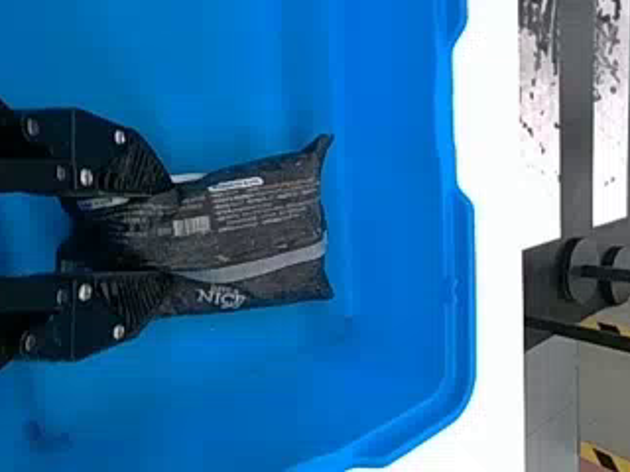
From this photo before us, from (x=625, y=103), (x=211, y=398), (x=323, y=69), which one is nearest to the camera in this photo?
(x=211, y=398)

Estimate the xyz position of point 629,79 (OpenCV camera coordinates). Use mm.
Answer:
(1662, -831, 2267)

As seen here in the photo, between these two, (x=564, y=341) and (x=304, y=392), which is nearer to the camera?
(x=304, y=392)

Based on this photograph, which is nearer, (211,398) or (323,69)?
(211,398)

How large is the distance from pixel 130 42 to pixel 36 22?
39 millimetres

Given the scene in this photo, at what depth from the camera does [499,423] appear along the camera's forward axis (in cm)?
38.5

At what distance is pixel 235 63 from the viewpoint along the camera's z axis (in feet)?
0.77

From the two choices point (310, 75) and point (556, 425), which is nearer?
point (310, 75)

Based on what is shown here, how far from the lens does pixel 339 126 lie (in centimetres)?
25.1

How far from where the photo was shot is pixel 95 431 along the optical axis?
0.20m

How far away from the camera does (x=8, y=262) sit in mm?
184

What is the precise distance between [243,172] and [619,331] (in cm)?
236.5

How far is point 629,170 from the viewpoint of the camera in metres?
2.36

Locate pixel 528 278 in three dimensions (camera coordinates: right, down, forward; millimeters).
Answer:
(922, 183, 1853)

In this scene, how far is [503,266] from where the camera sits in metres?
0.37

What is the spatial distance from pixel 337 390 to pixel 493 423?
0.23 meters

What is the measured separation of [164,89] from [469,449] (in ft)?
1.19

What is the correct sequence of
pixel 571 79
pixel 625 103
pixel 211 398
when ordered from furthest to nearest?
pixel 625 103 → pixel 571 79 → pixel 211 398

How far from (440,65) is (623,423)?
246.9 cm

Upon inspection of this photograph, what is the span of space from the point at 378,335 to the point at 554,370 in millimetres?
2140

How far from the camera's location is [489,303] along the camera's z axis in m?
0.36

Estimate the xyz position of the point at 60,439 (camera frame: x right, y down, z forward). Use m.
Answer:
(-0.115, 0.092, 0.188)

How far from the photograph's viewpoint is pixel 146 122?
0.693ft
